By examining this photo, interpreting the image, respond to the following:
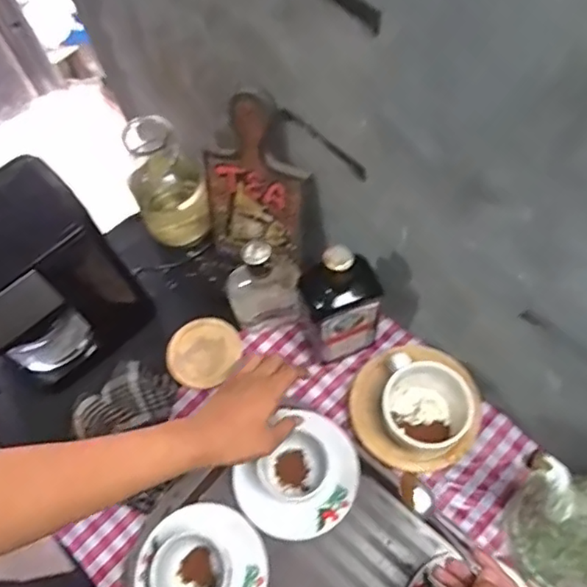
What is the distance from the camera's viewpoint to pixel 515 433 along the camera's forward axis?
722 mm

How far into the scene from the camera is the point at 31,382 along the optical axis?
74.5cm

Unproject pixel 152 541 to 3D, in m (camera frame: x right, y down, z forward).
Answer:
(-0.163, 0.287, 0.662)

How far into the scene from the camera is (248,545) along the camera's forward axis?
0.662 meters

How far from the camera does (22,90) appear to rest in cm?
208.6

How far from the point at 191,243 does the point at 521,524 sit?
0.584 meters

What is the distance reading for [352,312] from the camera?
64.8 cm

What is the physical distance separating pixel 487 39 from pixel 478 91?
42mm

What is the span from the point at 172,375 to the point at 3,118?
1.754 meters

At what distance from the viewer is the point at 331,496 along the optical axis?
0.682m

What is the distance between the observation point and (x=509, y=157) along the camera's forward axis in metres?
0.423

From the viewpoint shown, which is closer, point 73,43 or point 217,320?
point 217,320

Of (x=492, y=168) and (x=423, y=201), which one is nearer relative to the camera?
(x=492, y=168)

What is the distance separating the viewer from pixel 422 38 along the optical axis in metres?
0.401

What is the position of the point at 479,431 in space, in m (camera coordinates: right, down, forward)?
(0.233, 0.173, 0.717)

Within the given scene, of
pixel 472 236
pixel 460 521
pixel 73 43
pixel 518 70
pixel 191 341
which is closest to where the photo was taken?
pixel 518 70

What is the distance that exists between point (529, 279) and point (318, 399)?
342 millimetres

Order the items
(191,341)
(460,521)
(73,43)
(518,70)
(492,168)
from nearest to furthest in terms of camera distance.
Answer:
(518,70) → (492,168) → (460,521) → (191,341) → (73,43)

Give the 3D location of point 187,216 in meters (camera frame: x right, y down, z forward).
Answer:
(-0.159, -0.116, 0.860)

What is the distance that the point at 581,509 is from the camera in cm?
54.1

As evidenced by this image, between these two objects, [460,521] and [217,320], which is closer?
[460,521]

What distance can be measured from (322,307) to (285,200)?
6.27 inches
